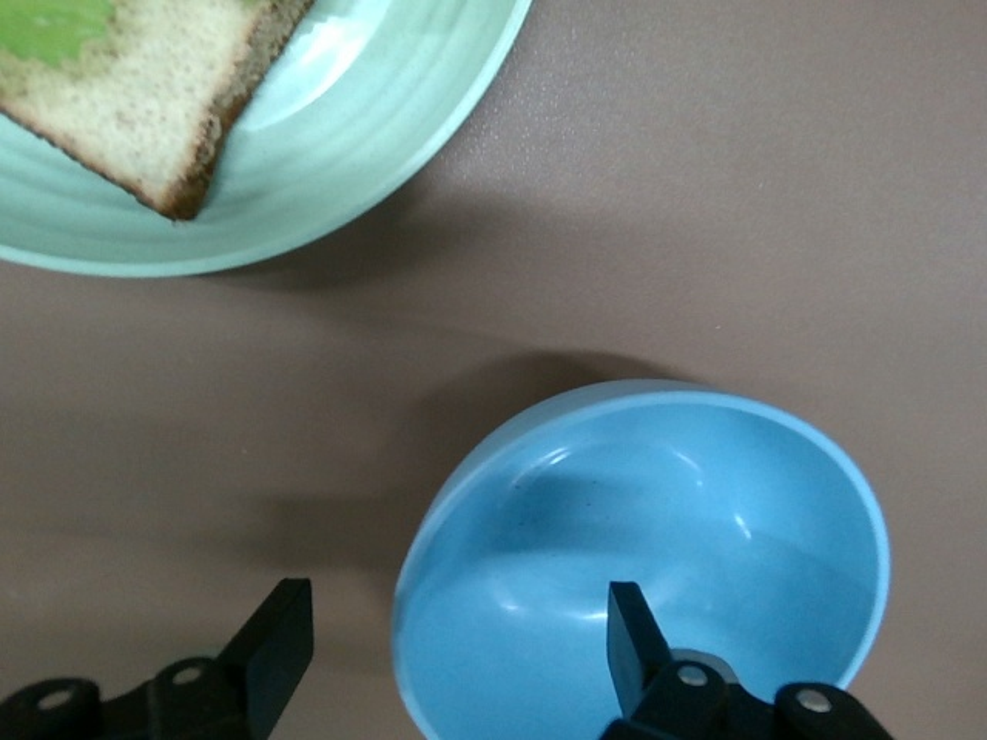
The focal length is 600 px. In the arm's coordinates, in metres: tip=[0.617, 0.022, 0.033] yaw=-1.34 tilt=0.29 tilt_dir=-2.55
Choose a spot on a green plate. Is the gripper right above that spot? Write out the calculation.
Green plate: pixel (309, 171)
Where the gripper would land: (457, 556)
Gap right in the picture ≈ -0.033 m
Gap up in the picture ≈ 0.113 m
Picture right, in the arm's axes = (cos(yaw), sin(yaw)) = (cos(-1.34), sin(-1.34)) = (0.229, -0.973)
Picture up, in the arm's axes = (-sin(yaw), cos(yaw)) = (0.973, 0.229)
Move = gap right × picture right + gap up × picture up = -0.033 × (0.229, -0.973) + 0.113 × (0.973, 0.229) = (0.102, 0.058) m
Goal = tip + move = (0.617, 0.022) + (0.102, 0.058) = (0.719, 0.080) m
Distance to move = √(0.102² + 0.058²) = 0.117 m
Lined up (within 0.02 m)? 0.117 ≥ 0.02, so no
